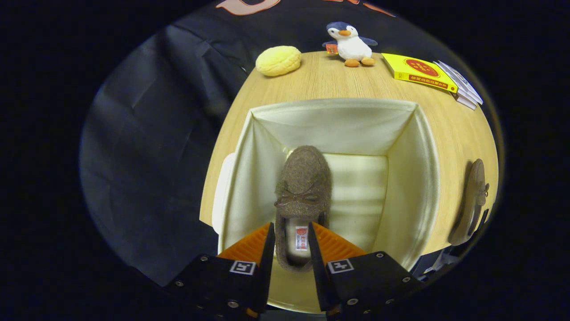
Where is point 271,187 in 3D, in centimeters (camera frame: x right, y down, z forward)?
(-3.1, 3.9, 23.6)

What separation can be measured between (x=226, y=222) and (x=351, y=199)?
0.673 ft

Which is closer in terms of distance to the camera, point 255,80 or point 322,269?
point 322,269

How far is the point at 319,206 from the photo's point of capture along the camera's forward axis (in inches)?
7.52

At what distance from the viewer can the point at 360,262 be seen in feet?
0.20

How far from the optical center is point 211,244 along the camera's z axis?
0.64m

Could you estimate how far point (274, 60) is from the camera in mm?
347

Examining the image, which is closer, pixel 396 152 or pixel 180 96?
pixel 396 152

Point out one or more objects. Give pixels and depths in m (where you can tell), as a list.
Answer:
- open cream storage box [425,178]
- brown felt loafer [302,196]: 0.199 m
- table [329,80]: 0.359 m

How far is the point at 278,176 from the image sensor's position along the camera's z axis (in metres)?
0.26

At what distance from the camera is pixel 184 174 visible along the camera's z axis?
0.61 meters

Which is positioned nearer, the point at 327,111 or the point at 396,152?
the point at 327,111

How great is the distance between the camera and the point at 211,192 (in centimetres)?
41.3

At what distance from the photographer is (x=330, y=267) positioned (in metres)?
0.06

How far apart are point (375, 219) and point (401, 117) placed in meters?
0.20

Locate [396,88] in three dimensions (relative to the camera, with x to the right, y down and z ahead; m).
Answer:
(0.308, -0.260, 0.277)

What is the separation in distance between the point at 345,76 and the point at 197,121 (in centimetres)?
78.6

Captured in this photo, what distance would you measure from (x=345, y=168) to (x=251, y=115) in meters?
0.19
